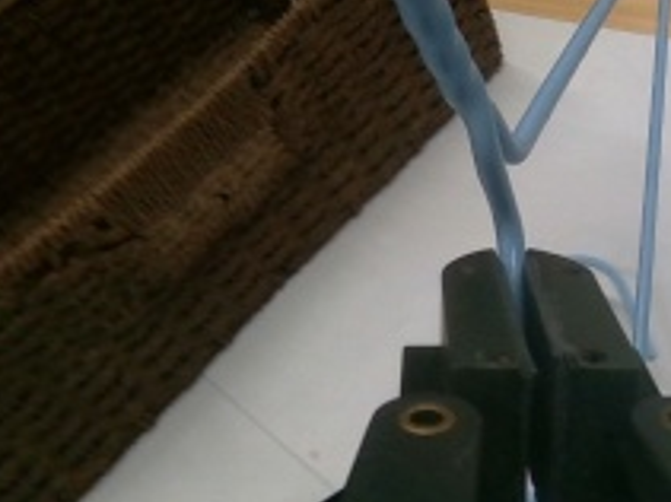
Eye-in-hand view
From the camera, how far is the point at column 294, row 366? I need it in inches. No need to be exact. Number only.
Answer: 13
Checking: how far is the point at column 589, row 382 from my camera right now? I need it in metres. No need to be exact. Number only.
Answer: 0.07
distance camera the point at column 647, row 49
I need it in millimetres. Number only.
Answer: 367
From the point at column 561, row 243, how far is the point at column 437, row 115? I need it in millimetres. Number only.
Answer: 118
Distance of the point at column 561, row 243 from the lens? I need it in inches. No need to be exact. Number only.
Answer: 12
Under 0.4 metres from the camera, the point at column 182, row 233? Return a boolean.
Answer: true
